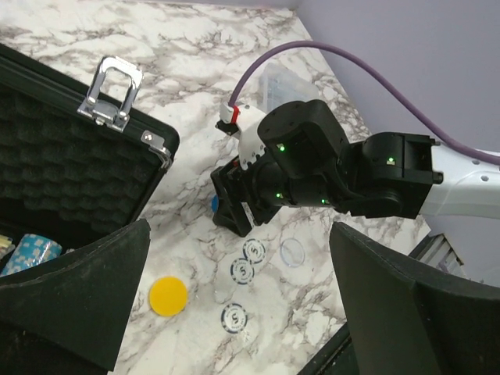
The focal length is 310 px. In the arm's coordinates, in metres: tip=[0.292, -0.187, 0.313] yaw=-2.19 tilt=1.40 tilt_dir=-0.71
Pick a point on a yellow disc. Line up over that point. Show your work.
Yellow disc: at (169, 292)
Where the gripper would land: (130, 307)
Offset right in the image ≈ 0.043 m
Offset up in the image ≈ 0.022 m
Image right, in the arm's axes = (cos(yaw), sin(yaw)) = (cos(-2.19), sin(-2.19)) = (-0.580, -0.814)
Image up, in the arm's axes = (-sin(yaw), cos(yaw)) = (0.814, -0.580)
Move = offset right × image right + offset up × image up = 0.043 × (-0.580, -0.814) + 0.022 × (0.814, -0.580) = (-0.007, -0.048) m
Goal = tip + move = (0.292, -0.187) + (-0.007, -0.048) = (0.285, -0.235) m
Distance to move = √((-0.007)² + (-0.048)²) = 0.049 m
Lined up before moving (within 0.02 m)? 0.049 ≥ 0.02, so no
